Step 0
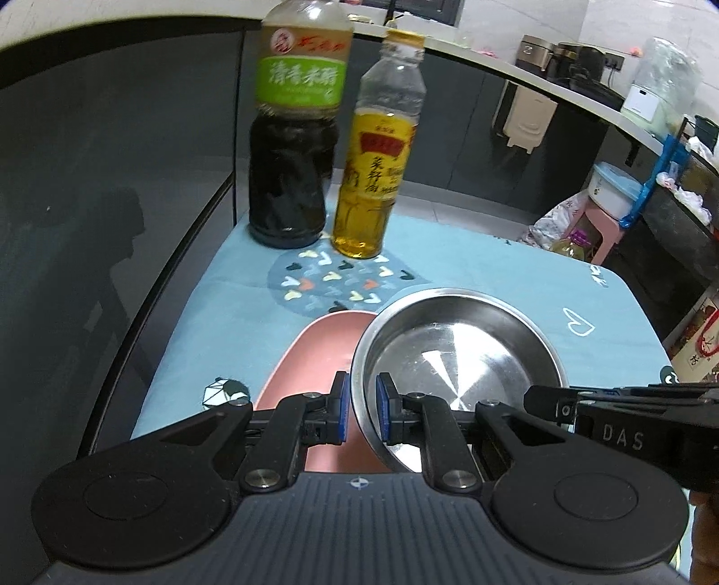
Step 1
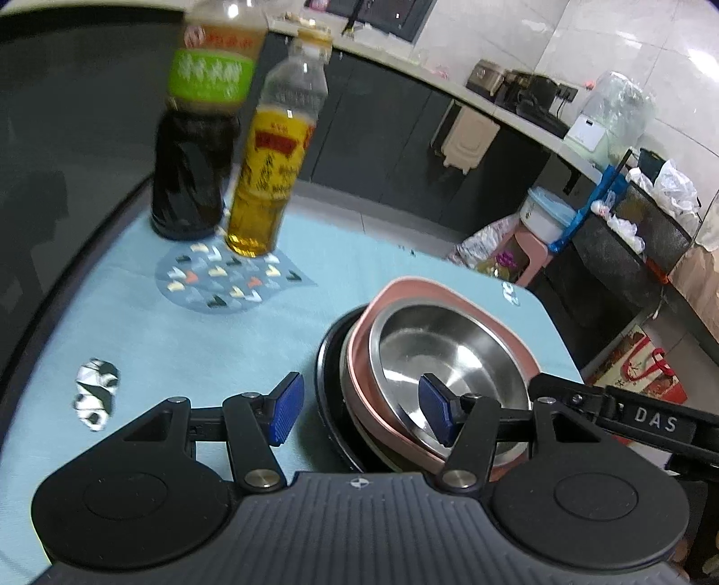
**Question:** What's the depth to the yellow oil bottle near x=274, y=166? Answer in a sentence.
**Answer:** Measured from the camera, the yellow oil bottle near x=274, y=166 is 10.7 inches away.

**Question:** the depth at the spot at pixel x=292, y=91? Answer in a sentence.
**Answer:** The distance from the camera to the spot at pixel x=292, y=91 is 9.1 inches.

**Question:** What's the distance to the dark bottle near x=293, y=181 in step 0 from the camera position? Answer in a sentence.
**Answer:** From the lens, the dark bottle near x=293, y=181 in step 0 is about 11.3 inches away.

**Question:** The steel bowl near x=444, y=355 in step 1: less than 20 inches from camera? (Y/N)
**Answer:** Y

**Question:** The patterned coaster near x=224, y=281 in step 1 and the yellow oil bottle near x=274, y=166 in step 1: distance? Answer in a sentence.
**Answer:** As the crow flies, the patterned coaster near x=224, y=281 in step 1 to the yellow oil bottle near x=274, y=166 in step 1 is 4.5 inches.

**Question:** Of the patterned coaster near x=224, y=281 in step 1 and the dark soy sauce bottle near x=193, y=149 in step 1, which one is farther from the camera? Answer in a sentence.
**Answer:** Between the dark soy sauce bottle near x=193, y=149 in step 1 and the patterned coaster near x=224, y=281 in step 1, the greater distance from the camera belongs to the patterned coaster.

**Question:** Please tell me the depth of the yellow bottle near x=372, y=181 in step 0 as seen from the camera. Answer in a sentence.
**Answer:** From where the picture was taken, the yellow bottle near x=372, y=181 in step 0 is about 11.2 inches away.

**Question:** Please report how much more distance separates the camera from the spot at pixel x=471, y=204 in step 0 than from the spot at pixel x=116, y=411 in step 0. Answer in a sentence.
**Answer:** The camera's distance to the spot at pixel x=471, y=204 in step 0 is greater than its distance to the spot at pixel x=116, y=411 in step 0 by 51.7 inches.

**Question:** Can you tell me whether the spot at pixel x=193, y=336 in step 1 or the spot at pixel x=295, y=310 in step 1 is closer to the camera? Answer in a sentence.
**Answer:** Looking at the spot at pixel x=193, y=336 in step 1 and the spot at pixel x=295, y=310 in step 1, what sits nearer the lens is the spot at pixel x=193, y=336 in step 1.

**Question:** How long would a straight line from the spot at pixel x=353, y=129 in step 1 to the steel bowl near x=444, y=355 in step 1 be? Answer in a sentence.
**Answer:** The vector from the spot at pixel x=353, y=129 in step 1 to the steel bowl near x=444, y=355 in step 1 has a length of 54.5 inches.

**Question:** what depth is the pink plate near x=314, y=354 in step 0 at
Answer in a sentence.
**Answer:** The camera depth at the pink plate near x=314, y=354 in step 0 is 9.0 inches.

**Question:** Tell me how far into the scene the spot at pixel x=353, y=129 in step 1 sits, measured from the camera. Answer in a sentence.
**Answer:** Measured from the camera, the spot at pixel x=353, y=129 in step 1 is 53.3 inches away.

